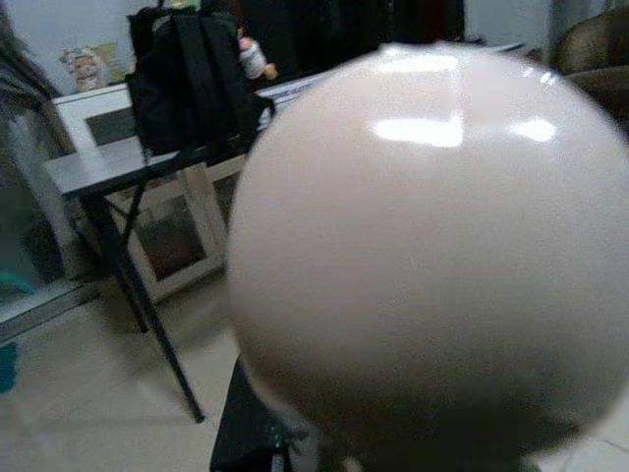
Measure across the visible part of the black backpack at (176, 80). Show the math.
Real size ≈ 24.6 cm
Opposite edges: (126, 80), (248, 80)
Size in the image = 248 − 126 = 122 px
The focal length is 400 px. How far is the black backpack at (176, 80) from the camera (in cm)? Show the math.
Distance from the camera = focal length × real size ÷ size in the image = 400 × 24.6 ÷ 122 = 80.7 cm
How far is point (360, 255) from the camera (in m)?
0.06
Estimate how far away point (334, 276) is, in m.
0.06
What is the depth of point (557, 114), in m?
0.07
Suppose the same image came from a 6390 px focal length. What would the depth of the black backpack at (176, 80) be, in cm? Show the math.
Distance from the camera = focal length × real size ÷ size in the image = 6390 × 24.6 ÷ 122 = 1288.5 cm
